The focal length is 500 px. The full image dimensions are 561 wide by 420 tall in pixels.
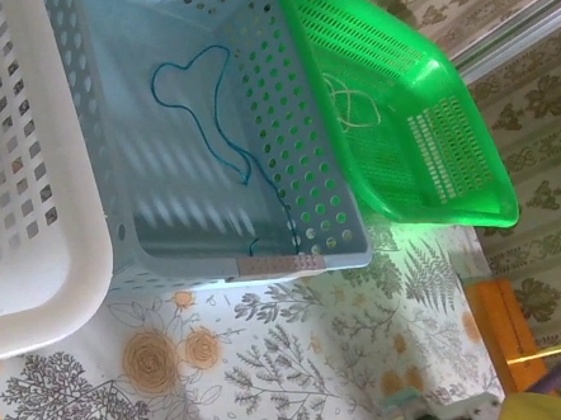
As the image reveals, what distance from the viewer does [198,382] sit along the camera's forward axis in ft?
1.04

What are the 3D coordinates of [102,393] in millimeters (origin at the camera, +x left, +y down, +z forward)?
(102, 105, 268)

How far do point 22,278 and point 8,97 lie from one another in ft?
0.27

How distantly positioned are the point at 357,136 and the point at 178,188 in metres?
0.31

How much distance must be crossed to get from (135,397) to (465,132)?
1.869 feet

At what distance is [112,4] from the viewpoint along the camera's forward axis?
1.354 ft

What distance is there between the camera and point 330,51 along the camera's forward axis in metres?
0.60

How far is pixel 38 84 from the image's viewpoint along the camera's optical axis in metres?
0.21

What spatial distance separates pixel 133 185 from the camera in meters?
0.35

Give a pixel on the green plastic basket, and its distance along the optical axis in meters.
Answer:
[438,127], 0.712 meters

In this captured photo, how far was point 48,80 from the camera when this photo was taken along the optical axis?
0.21m

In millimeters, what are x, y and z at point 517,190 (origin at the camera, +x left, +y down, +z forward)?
(-372, -29, 814)

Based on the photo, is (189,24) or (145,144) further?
(189,24)

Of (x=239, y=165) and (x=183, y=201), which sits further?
(x=239, y=165)

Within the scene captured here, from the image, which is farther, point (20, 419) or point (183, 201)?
point (183, 201)

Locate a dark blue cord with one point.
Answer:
[208,103]

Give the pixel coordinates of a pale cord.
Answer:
(347, 102)

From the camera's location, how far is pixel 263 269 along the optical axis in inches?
11.19

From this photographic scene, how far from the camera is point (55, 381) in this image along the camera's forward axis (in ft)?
0.83

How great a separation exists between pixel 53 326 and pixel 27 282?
0.05m
